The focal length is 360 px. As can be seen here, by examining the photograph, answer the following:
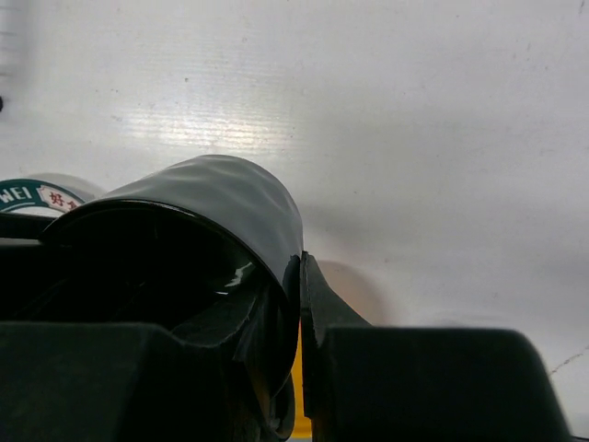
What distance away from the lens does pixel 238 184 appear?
0.138 meters

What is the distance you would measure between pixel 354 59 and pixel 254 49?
9.1 centimetres

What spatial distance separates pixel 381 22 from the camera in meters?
0.316

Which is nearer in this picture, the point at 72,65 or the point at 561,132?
the point at 561,132

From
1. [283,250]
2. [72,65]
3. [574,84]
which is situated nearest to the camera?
[283,250]

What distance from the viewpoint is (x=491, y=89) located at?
0.312 metres

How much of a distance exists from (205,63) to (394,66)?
170 mm

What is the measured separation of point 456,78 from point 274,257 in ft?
0.916

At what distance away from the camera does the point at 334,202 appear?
32.9 centimetres

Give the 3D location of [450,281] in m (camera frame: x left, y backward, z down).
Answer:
(-0.134, -0.324, 0.056)

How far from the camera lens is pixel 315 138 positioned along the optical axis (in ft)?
1.071

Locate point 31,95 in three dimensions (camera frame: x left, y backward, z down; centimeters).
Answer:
(26.1, -34.6, -12.0)

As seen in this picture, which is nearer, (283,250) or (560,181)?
(283,250)

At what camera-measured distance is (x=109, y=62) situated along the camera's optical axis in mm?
338

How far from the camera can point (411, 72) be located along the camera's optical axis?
1.038ft

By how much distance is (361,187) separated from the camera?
1.069 ft

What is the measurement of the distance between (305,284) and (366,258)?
22.7 cm
